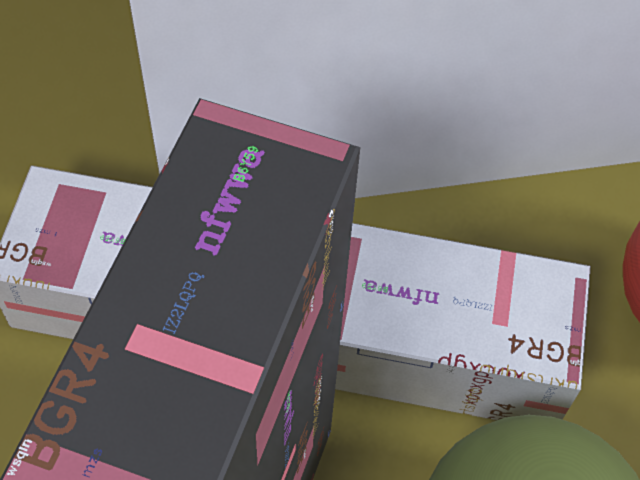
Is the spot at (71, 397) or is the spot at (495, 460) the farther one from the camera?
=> the spot at (495, 460)
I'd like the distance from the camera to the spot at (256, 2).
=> 32.4 cm
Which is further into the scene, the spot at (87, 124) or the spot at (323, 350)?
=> the spot at (87, 124)
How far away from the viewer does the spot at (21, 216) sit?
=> 37.3 cm
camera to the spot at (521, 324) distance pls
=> 35.8 cm
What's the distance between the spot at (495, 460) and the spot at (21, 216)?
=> 17.9 cm
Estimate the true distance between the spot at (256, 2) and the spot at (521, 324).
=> 13.4 cm
